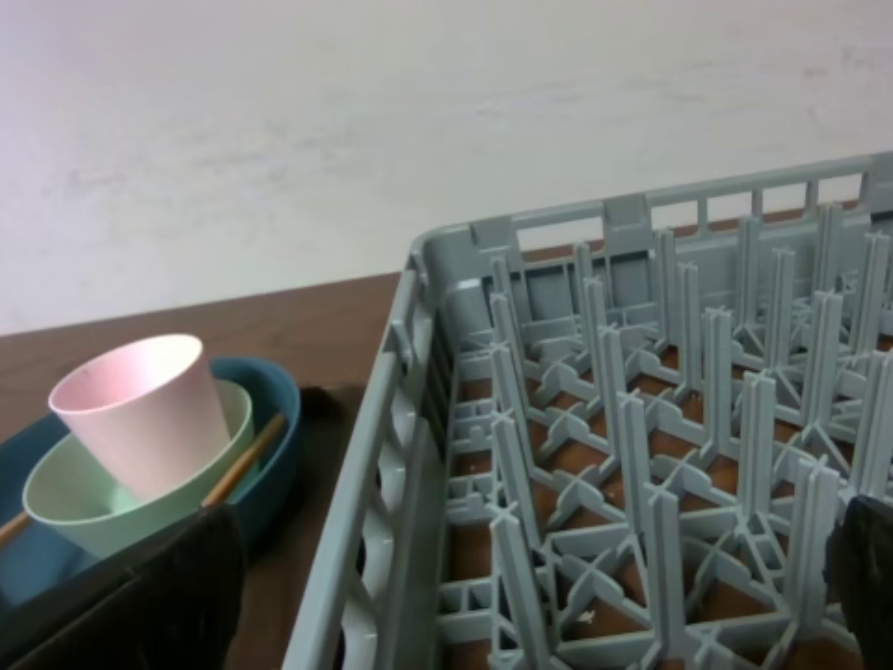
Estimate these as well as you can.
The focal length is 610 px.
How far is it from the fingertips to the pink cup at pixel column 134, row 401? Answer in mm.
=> 288 millimetres
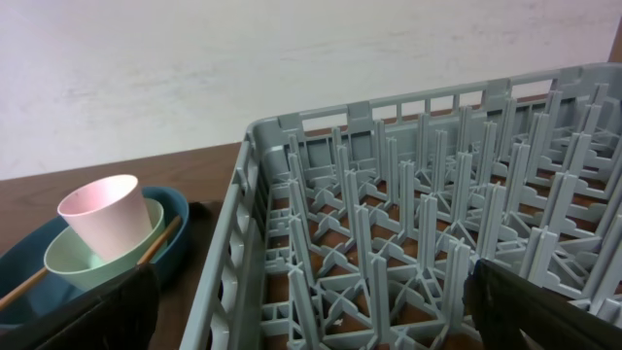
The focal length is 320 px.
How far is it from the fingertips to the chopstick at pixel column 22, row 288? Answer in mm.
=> 336 millimetres
